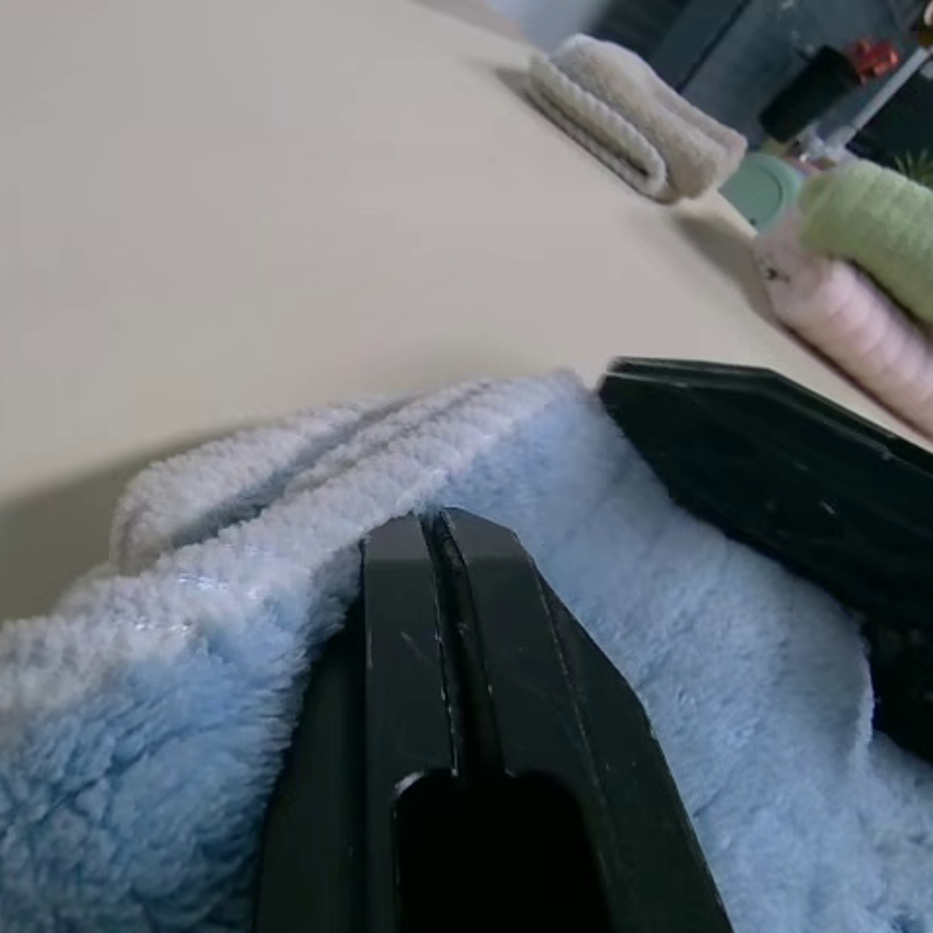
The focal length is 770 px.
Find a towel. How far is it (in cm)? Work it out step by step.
Location: (597, 88)
Opposite edges: (550, 56), (718, 184)
Span in the image = √((718 − 550)² + (184 − 56)²) = 211 px
Real span ≈ 12.4 cm
Distance from the camera = focal length × real span ÷ span in the image = 770 × 12.4 ÷ 211 = 45.3 cm
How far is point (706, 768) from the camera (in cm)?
9.7
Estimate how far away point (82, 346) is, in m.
0.122
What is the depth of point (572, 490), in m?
0.128
